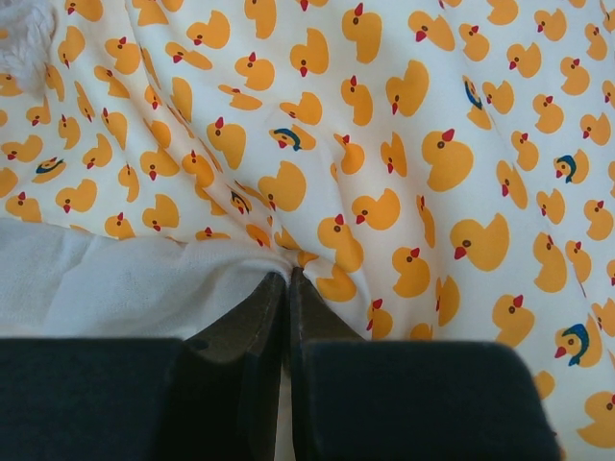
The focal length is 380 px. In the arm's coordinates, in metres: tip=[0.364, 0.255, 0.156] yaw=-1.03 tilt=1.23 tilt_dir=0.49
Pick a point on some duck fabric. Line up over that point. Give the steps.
Duck fabric: pixel (415, 149)
Where the gripper would land: (288, 277)
Error right in the picture ≈ 0.042 m
Error up in the picture ≈ 0.040 m
Picture right, in the arm's axes = (cos(yaw), sin(yaw)) = (cos(-1.03), sin(-1.03)) = (0.515, -0.857)
Picture up, in the arm's axes = (-sin(yaw), cos(yaw)) = (0.857, 0.515)
Move = error right * picture right + error up * picture up = 0.042 * (0.515, -0.857) + 0.040 * (0.857, 0.515) = (0.056, -0.015) m
Target = tip + move = (0.364, 0.255) + (0.056, -0.015) = (0.420, 0.240) m
Length of the move = sqrt(0.056^2 + (-0.015)^2) = 0.058 m
Lined up before the move (within 0.02 m)? 0.058 >= 0.02, so no
